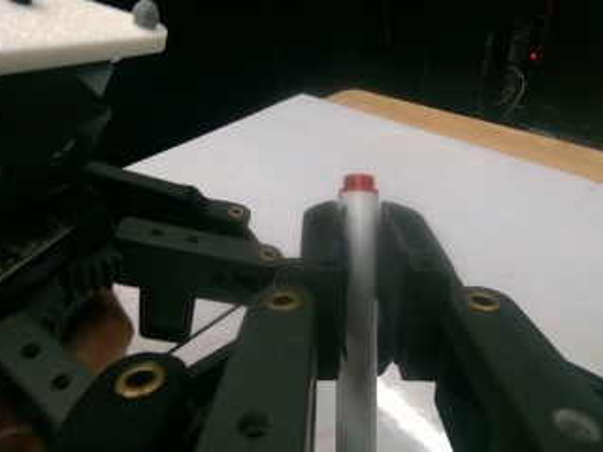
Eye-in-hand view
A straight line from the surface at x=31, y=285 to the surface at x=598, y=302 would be 28.6 centimeters long.
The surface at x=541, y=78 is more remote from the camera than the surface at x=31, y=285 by 155.9 centimeters.
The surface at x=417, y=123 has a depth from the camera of 50.2 centimeters.
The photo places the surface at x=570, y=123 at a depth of 160.7 centimeters.
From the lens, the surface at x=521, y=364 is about 5.4 centimeters away.
